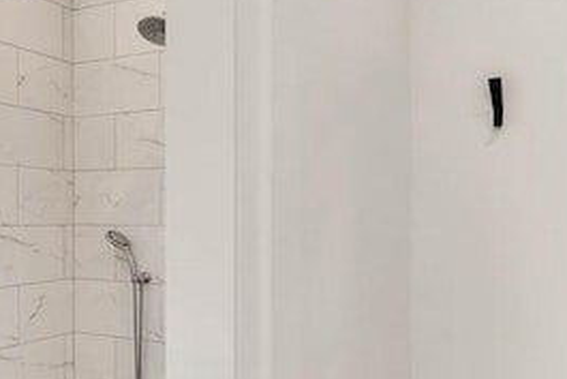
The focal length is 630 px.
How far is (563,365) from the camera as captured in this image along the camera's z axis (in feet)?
6.85

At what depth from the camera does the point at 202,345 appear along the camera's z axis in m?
1.14

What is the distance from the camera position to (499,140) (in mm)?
2236

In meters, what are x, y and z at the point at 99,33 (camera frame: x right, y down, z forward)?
(-0.92, -0.77, 3.23)

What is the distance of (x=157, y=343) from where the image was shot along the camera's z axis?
2.99 m

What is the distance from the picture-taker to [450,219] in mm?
2303

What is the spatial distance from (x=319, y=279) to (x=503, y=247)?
983 mm

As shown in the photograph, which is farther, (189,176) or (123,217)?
(123,217)

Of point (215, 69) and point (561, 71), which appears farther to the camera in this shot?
point (561, 71)

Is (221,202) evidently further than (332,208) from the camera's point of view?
No

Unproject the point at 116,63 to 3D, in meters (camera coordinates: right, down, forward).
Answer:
(-0.82, -0.61, 3.17)

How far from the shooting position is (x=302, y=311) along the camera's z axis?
1398 millimetres

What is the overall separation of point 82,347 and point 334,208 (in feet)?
6.87

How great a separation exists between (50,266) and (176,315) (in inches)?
85.6

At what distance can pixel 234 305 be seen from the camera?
3.67 feet

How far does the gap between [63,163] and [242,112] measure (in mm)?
2308

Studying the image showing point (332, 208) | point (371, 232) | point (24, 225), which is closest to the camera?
point (332, 208)

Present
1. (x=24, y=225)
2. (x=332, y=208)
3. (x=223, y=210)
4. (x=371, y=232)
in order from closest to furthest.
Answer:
(x=223, y=210), (x=332, y=208), (x=371, y=232), (x=24, y=225)

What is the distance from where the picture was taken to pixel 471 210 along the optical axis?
226 cm

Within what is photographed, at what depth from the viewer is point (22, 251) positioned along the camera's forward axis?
2.97 metres

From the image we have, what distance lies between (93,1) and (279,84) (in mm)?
2290

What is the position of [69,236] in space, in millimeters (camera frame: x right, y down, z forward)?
(-1098, 249, 3236)

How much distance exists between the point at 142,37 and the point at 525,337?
2125 mm
